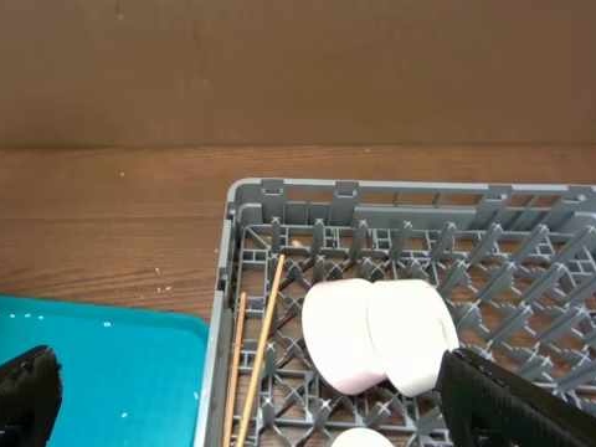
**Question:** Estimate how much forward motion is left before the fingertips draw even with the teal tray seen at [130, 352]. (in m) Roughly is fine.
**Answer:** Roughly 0.31 m ahead of the tips.

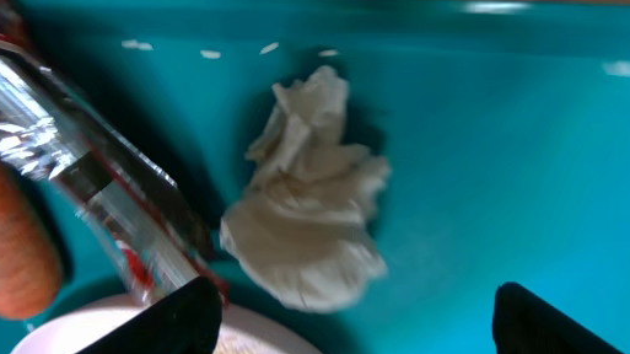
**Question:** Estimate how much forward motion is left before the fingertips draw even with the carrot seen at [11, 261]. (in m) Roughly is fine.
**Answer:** Roughly 0.04 m ahead of the tips.

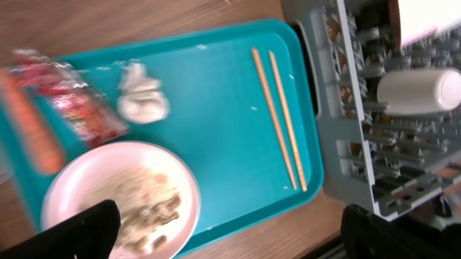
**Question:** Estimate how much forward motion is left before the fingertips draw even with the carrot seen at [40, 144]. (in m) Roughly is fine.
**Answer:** Roughly 0.16 m ahead of the tips.

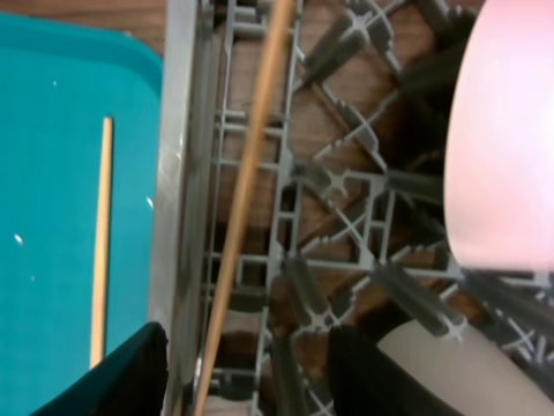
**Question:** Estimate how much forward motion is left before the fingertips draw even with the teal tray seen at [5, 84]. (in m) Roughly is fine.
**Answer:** Roughly 0.15 m ahead of the tips.

